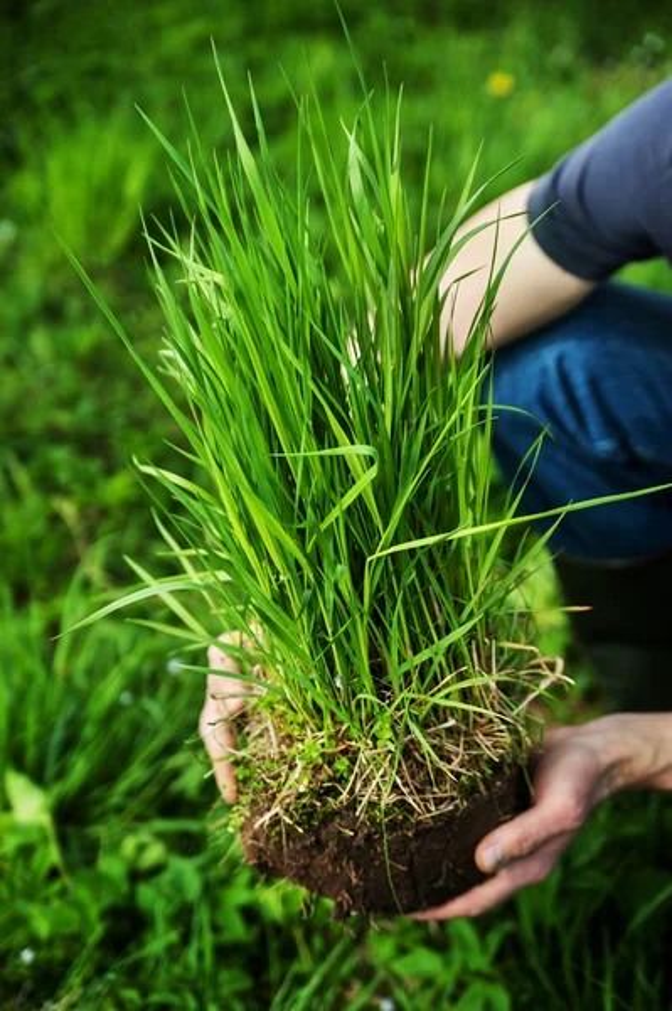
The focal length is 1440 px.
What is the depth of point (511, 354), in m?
1.016
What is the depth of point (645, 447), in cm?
98.9
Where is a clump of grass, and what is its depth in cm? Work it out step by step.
Location: (339, 472)
Edge pixels: (253, 93), (415, 816)
Span in pixels = √((415 − 253)² + (816 − 93)²) = 741 px
Actual span ≈ 38.0 cm
Depth = focal length × actual span ÷ span in pixels = 1440 × 38.0 ÷ 741 = 73.8 cm
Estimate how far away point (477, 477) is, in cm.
75.8
